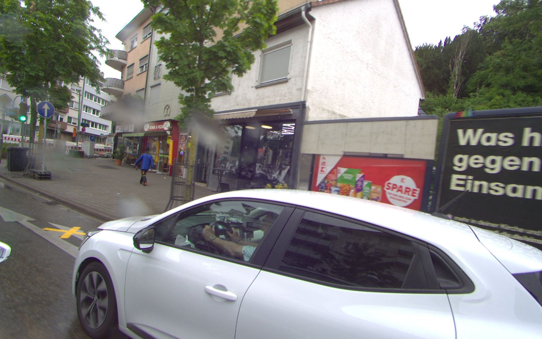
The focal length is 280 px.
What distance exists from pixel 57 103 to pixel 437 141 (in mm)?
13978

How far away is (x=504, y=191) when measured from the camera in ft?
18.2

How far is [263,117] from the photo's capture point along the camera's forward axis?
11.7 m

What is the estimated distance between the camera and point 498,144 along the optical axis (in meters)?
5.65

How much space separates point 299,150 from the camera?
1008 centimetres

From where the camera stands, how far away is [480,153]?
231 inches

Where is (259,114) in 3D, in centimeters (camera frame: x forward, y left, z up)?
(1191, 56, 256)

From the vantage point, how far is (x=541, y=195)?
5120mm

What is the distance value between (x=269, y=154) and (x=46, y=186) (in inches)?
426

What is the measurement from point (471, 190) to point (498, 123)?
141 cm

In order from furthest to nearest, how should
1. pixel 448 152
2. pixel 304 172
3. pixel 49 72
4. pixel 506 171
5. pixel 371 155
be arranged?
pixel 49 72
pixel 304 172
pixel 371 155
pixel 448 152
pixel 506 171

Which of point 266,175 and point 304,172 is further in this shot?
point 266,175

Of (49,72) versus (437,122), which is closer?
(437,122)

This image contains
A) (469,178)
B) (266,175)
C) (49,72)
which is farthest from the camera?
(49,72)

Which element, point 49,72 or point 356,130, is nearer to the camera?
point 356,130

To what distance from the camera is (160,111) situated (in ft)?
65.2

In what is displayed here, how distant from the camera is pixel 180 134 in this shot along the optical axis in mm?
18986

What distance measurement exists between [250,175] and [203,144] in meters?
4.14

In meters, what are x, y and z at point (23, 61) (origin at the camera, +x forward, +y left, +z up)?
(10.57, 9.44, 4.21)

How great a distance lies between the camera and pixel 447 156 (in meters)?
6.31

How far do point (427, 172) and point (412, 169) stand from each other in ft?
1.26

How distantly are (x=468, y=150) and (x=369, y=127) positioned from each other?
8.33ft

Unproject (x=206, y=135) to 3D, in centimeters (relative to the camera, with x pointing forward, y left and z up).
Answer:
(1575, 373, 227)
